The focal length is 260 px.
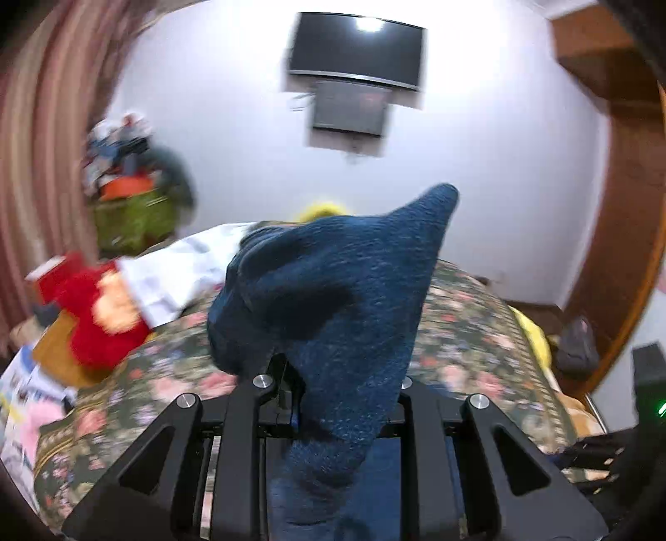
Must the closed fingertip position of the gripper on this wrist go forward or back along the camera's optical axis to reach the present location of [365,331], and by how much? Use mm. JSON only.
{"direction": "back", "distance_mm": 68}

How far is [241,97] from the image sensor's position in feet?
3.869

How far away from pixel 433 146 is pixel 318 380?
60.37 inches

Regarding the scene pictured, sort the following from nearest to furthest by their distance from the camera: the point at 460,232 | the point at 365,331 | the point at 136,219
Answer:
the point at 365,331
the point at 136,219
the point at 460,232

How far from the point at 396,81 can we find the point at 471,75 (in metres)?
0.527

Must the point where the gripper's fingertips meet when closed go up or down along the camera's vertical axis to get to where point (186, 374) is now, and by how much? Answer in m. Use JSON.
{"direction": "down", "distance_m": 0.122}

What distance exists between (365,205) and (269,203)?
578 millimetres

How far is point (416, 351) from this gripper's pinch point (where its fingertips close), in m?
0.297

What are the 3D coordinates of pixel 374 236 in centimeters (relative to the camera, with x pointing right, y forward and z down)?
(1.0, 6.4, -0.8)

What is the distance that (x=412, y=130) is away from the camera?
1.248m

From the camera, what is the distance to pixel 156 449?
4.2cm

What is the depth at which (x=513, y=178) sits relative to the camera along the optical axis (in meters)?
1.312

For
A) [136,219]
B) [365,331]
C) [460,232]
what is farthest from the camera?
[460,232]

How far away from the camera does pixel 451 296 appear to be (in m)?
0.555

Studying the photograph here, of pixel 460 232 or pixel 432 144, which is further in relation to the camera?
pixel 460 232

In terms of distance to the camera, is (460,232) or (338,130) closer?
(338,130)

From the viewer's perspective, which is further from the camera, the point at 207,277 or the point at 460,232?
the point at 460,232

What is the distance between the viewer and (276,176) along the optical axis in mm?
1401

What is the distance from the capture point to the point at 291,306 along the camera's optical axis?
0.238 feet

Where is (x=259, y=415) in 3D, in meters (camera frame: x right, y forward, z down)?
(-0.022, 0.064, 0.043)

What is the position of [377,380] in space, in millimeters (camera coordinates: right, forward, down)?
(12, 63, 30)

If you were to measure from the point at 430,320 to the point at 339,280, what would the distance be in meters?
0.428

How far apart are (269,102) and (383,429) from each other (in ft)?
5.123

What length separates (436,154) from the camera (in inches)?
51.17

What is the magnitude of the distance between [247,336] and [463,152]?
1603 millimetres

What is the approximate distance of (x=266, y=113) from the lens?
1231 mm

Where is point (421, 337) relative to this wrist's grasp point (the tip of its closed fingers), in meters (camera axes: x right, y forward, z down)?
(0.146, 0.267, 0.081)
